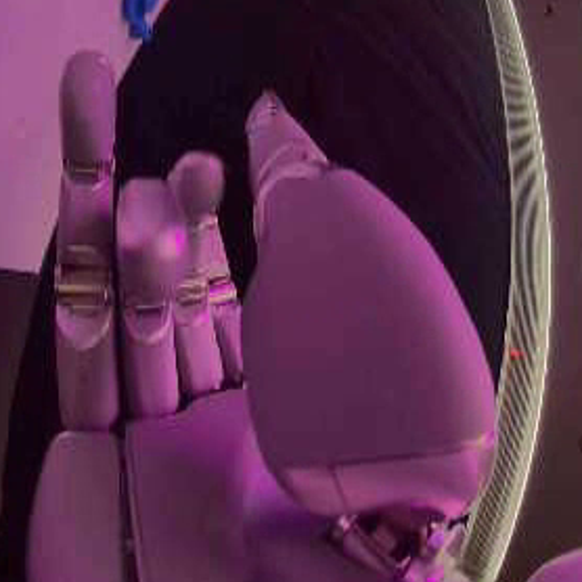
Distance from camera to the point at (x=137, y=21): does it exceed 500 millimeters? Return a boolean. false
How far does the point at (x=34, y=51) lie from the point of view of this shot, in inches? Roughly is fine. 4 inches
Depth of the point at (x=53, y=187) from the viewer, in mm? 188 millimeters
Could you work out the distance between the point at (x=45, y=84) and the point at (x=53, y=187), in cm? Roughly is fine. 9 centimeters
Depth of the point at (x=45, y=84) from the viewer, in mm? 121 millimeters
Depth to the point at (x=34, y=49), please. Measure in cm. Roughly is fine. 10 centimeters
